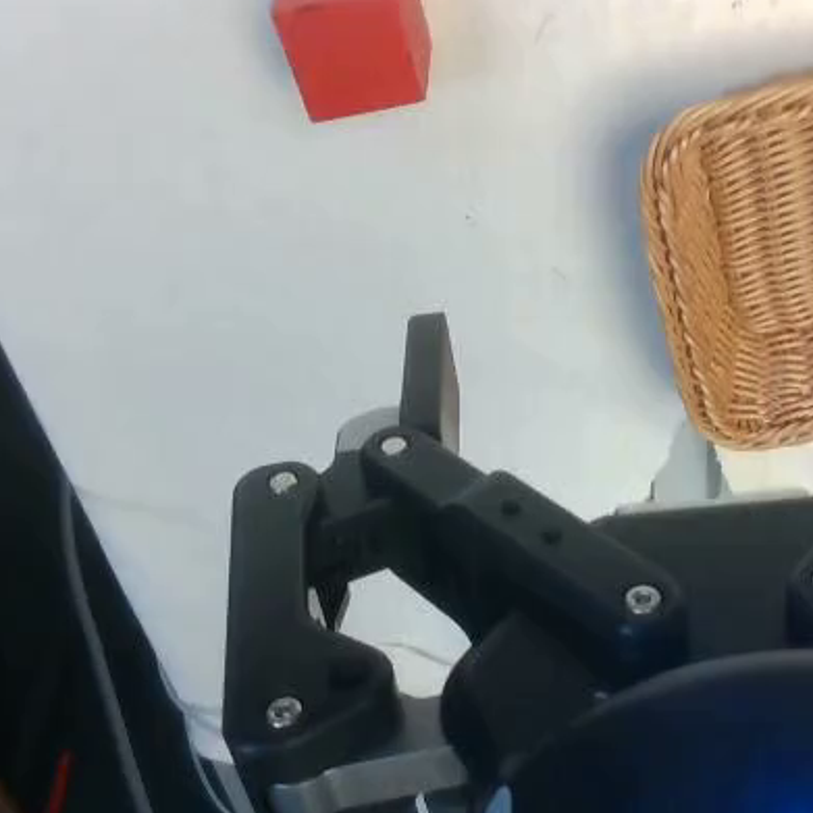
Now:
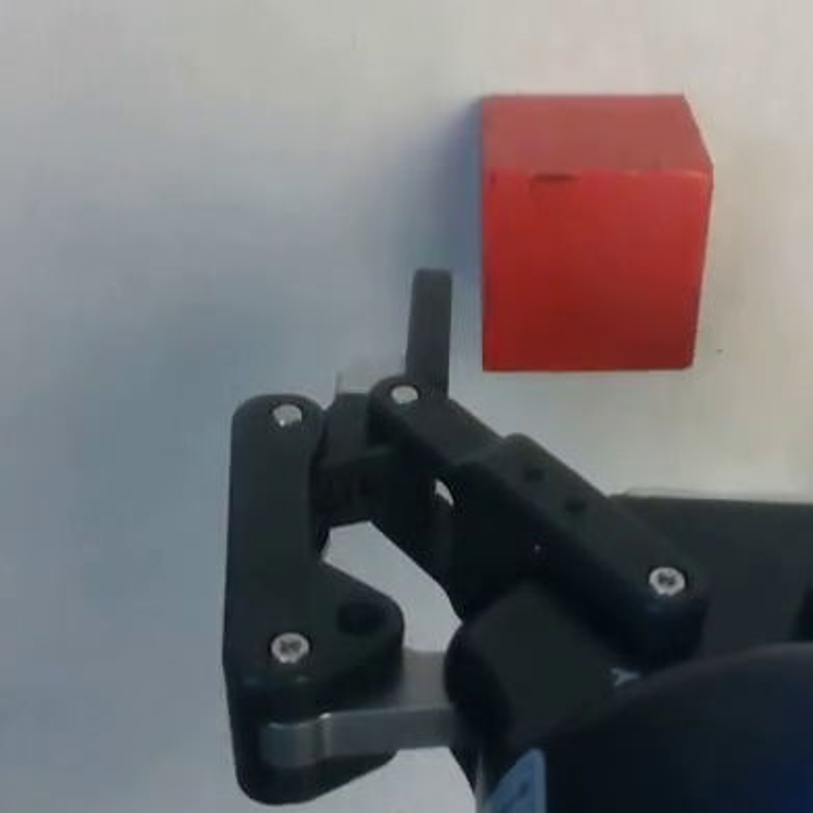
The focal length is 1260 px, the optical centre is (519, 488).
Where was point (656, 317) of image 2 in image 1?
[394, 75]
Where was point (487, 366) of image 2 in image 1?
[313, 120]
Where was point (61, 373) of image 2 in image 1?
[112, 166]
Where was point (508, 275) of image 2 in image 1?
[305, 67]
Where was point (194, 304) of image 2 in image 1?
[170, 111]
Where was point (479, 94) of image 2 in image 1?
out of view
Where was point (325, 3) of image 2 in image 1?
out of view
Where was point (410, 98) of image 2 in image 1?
out of view
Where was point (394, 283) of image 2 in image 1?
[276, 77]
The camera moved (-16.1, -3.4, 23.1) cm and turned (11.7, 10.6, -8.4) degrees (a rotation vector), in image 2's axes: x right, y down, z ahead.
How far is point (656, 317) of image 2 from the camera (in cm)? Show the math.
Match in image 1: (394, 75)
Lens distortion: small
With the camera's turn undone = (394, 75) rotated by (-11.7, -10.6, 8.4) degrees = (206, 307)
Shift in x = 206 - 656 = -450 px
Pixels from centre = 206 - 519 = -313 px
Depth = (focal length * move right - pixels from centre * move ahead) / shift = (1260 * (-16.1) - (-313) * 23.1) / (-450) = (-20286 - (-7230.3)) / (-450) = -13055.7 / (-450) = 29.0 cm
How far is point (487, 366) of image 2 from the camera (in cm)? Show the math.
Match in image 1: (313, 120)
Lens distortion: small
With the camera's turn undone = (313, 120) rotated by (-11.7, -10.6, 8.4) degrees = (116, 334)
Shift in x = 116 - 487 = -371 px
Pixels from centre = 116 - 519 = -403 px
Depth = (focal length * move right - pixels from centre * move ahead) / shift = (1260 * (-16.1) - (-403) * 23.1) / (-371) = (-20286 - (-9309.3)) / (-371) = -10976.7 / (-371) = 29.6 cm
